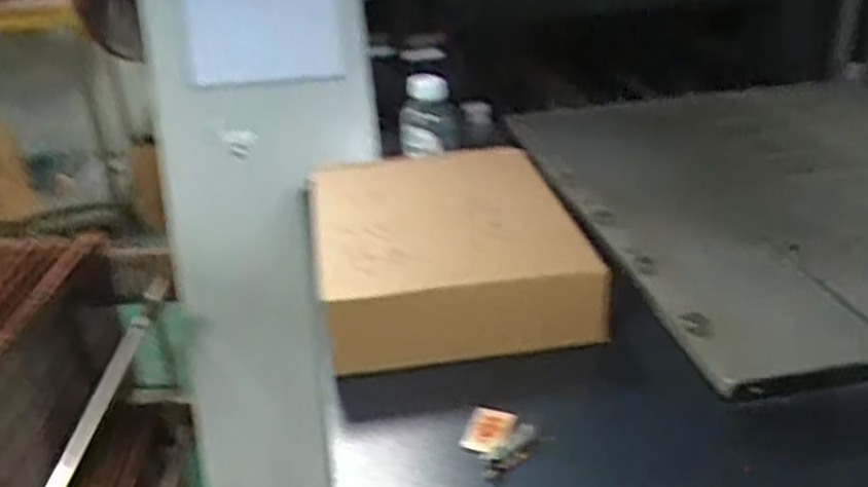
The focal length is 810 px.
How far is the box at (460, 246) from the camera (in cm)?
85.5
